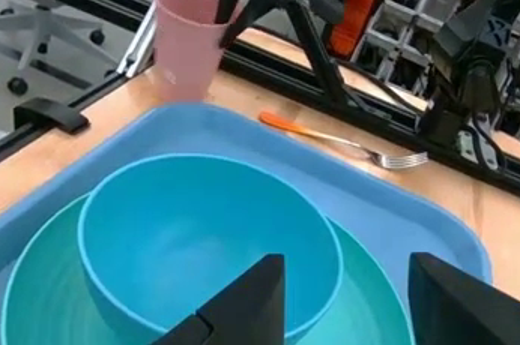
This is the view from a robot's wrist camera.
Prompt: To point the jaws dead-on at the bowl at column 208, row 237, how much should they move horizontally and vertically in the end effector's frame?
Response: left: 7.1 centimetres; down: 8.7 centimetres

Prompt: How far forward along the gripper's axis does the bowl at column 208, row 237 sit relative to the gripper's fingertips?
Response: about 19.2 centimetres

